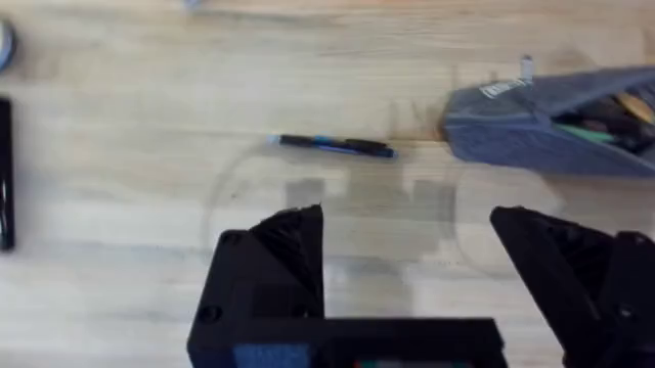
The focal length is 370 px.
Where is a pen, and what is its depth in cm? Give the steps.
Position in the image: (344, 146)
Edge pixels: (270, 137), (395, 151)
Apparent size = √((395 - 270)² + (151 - 137)²) = 126 px
True size ≈ 14.3 cm
Distance = focal length × true size / apparent size = 370 × 14.3 / 126 = 42.0 cm
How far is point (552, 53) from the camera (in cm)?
41.9
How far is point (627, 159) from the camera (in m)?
0.332
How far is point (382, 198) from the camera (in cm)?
42.9
